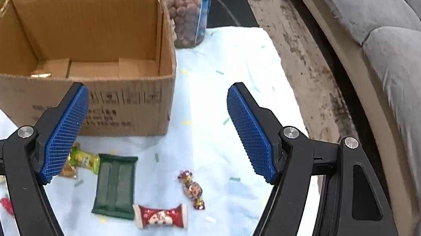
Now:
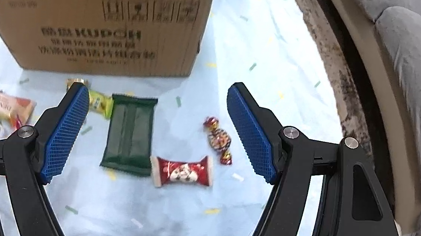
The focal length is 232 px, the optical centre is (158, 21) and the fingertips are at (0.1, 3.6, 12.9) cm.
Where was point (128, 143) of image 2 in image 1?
[114, 194]
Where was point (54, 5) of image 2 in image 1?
[40, 93]
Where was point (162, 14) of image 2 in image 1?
[130, 99]
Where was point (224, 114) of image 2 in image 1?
[197, 166]
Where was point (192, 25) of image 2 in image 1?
[159, 104]
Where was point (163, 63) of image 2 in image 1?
[140, 128]
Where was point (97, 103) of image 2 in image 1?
[86, 162]
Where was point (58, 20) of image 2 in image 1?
[45, 101]
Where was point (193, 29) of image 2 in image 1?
[160, 106]
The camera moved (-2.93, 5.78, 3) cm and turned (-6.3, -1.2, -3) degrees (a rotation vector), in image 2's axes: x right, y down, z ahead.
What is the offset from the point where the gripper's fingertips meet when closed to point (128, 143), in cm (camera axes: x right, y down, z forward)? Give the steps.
Same point in image 1: (114, 194)
Lens distortion: too large to triangulate
Estimated depth ≈ 22.1 cm
Right of the camera ≈ -3.2 cm
Down from the camera ≈ 13.0 cm
Offset = (right, down, depth) - fingertips = (-3.2, 13.0, 22.1) - (0.1, 3.6, 12.9) = (-3.3, 9.4, 9.2) cm
Between the fingers? no
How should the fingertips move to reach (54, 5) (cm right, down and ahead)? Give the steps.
Same point in image 1: (40, 93)
Lens distortion: too large to triangulate
Estimated depth ≈ 19.0 cm
Right of the camera ≈ -9.2 cm
Down from the camera ≈ -1.4 cm
Offset = (right, down, depth) - fingertips = (-9.2, -1.4, 19.0) - (0.1, 3.6, 12.9) = (-9.3, -5.0, 6.1) cm
Between the fingers? no
